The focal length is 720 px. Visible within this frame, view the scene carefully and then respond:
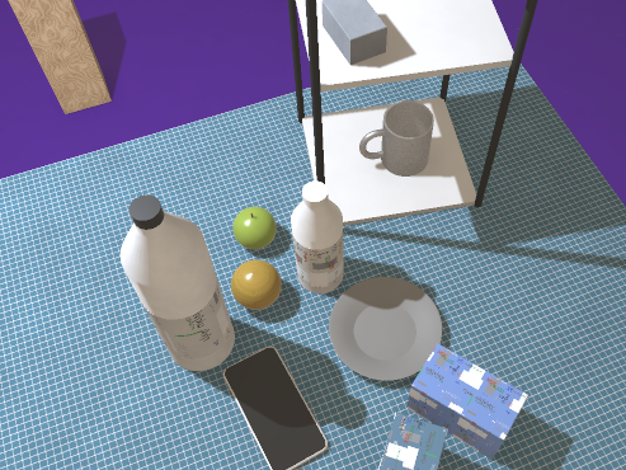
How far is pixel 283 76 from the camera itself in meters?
2.254

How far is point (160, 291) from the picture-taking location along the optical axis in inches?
29.73

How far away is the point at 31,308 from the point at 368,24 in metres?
0.590

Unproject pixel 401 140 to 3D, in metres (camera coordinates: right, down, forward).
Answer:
(0.125, -0.134, 1.014)

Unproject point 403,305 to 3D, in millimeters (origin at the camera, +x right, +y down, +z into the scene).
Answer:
(122, 96, 973)

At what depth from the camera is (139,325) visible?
98.1 centimetres

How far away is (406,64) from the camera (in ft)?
2.679

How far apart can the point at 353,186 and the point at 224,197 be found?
19.4 cm

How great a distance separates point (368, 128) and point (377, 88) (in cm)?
9.7

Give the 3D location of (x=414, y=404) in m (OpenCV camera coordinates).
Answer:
(0.124, 0.208, 0.876)

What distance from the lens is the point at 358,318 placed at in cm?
96.8

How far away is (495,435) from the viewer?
79.8 centimetres

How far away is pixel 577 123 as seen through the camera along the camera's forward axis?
2110mm

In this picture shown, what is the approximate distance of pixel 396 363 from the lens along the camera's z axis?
36.45 inches

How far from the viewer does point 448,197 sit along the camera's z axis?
1.059 metres

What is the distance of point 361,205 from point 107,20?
1678 mm
